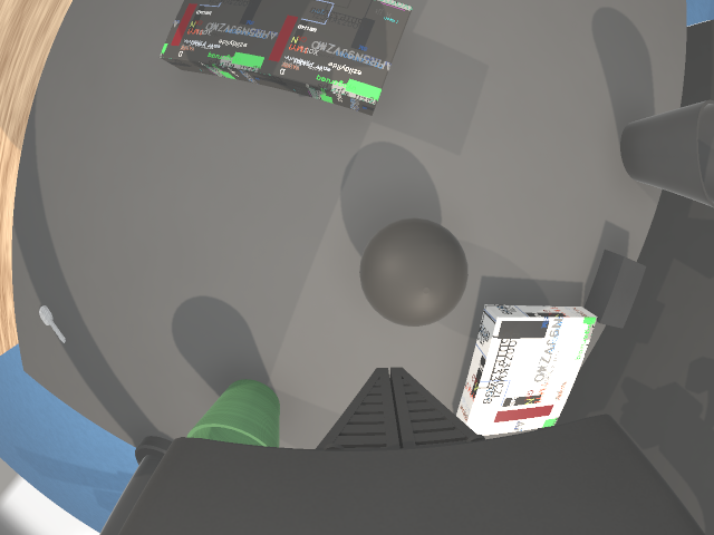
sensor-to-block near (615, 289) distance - 236mm
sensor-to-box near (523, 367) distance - 255mm
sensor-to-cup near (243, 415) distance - 224mm
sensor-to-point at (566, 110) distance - 221mm
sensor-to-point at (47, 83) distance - 190mm
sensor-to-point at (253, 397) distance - 254mm
